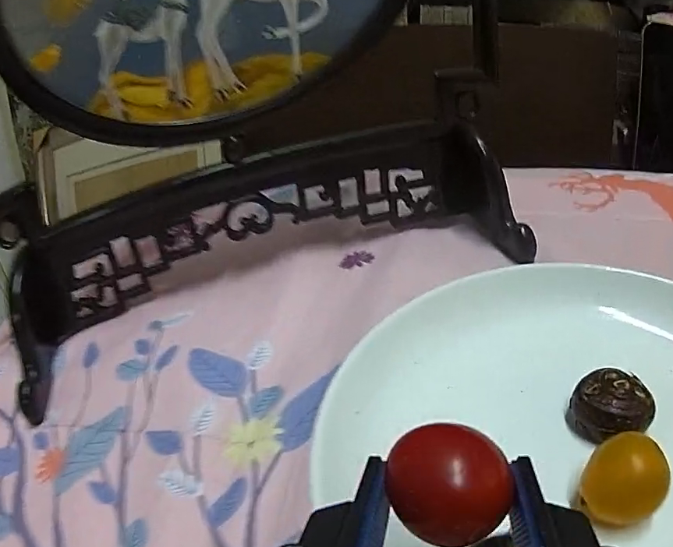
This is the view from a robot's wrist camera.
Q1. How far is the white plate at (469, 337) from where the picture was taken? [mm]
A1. 248

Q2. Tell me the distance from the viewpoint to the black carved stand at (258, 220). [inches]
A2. 14.1

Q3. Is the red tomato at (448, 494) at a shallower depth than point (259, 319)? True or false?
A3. true

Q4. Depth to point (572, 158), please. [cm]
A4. 96.9

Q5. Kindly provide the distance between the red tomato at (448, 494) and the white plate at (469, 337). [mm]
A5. 162

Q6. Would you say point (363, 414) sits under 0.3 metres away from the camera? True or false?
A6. true

